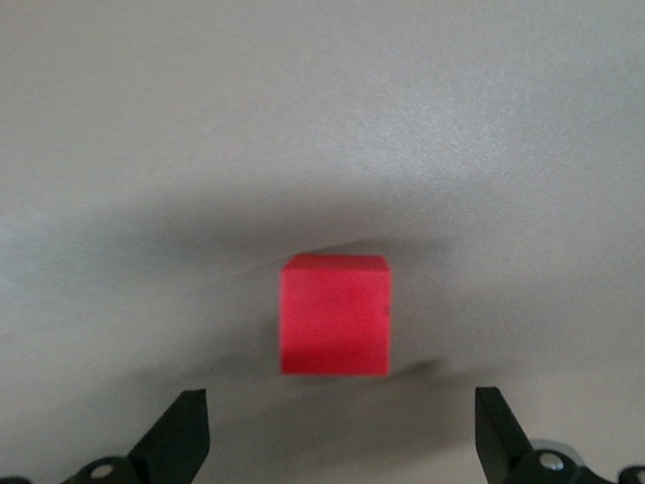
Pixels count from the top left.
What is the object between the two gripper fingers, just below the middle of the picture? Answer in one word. Cube
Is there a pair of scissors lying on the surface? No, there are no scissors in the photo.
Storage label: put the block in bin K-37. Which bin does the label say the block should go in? Bin K-37
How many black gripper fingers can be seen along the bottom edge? Two fingers
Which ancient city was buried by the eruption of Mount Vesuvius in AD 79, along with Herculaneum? Pompeii
